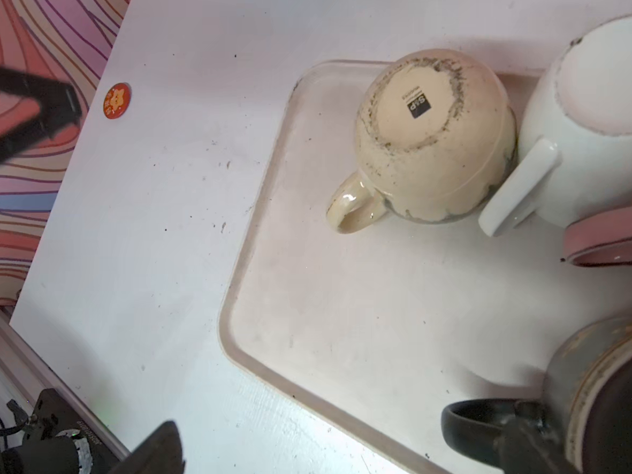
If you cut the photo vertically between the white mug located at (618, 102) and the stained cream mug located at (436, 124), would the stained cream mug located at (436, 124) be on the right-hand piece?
no
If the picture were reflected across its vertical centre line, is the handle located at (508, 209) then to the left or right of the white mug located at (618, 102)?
right
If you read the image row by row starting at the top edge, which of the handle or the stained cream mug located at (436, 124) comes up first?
the stained cream mug
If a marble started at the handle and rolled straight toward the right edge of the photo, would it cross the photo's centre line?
no
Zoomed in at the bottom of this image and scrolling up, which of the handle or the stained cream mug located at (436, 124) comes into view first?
the handle
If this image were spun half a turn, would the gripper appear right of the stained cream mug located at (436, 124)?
yes
